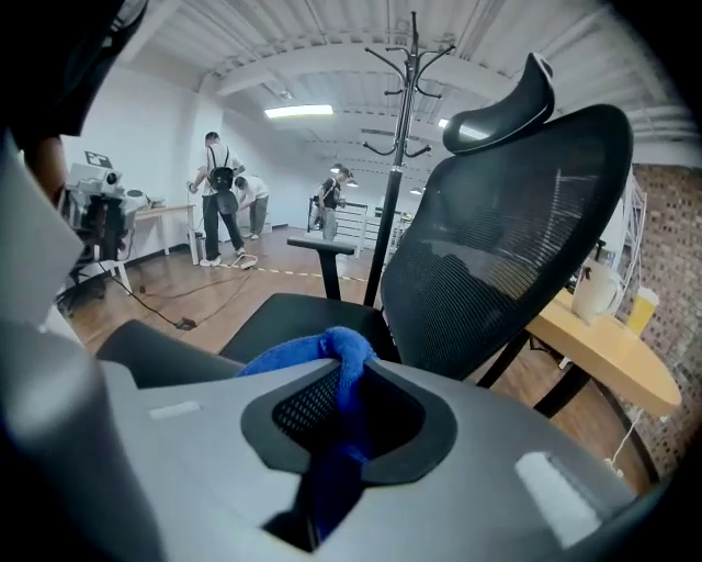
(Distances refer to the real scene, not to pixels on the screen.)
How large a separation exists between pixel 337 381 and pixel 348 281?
1754 millimetres

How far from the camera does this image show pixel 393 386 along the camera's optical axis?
74 millimetres

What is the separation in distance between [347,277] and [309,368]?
6.082 ft

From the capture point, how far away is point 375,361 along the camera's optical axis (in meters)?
0.096

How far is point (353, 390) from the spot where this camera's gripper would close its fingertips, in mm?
23

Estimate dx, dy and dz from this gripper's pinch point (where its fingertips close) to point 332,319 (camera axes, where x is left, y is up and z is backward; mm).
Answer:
(66, -82, -436)

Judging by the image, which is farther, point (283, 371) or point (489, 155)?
point (489, 155)

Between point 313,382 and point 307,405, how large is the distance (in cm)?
1.3

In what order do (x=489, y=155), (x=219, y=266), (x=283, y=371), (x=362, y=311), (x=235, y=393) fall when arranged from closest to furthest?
1. (x=235, y=393)
2. (x=283, y=371)
3. (x=489, y=155)
4. (x=362, y=311)
5. (x=219, y=266)

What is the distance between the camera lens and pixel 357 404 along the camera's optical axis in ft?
0.297

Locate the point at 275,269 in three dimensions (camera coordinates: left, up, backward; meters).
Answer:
(0.927, 0.120, -1.836)

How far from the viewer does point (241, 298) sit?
4.116 ft

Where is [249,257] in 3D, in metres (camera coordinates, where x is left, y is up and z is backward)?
(1.419, 0.301, -2.005)

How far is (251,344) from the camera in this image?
40.5cm

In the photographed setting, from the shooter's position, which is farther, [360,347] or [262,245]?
[262,245]

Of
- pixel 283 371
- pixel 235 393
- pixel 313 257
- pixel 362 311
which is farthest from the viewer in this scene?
pixel 313 257

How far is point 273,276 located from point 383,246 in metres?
1.443

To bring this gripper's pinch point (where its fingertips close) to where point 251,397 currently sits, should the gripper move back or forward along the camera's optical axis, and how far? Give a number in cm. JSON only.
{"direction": "back", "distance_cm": 5.4}

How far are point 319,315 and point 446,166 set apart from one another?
0.578m

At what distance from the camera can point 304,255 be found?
7.755ft

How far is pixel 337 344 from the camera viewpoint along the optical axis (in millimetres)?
104

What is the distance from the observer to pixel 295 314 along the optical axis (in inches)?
21.14

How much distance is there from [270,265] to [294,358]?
2.085m

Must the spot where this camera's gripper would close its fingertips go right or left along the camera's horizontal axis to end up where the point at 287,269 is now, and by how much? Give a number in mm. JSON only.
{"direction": "left", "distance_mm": 788}

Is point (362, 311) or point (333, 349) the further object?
point (362, 311)

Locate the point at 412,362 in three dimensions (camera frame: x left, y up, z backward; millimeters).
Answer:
(-111, -158, -285)

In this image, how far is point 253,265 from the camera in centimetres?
183.3
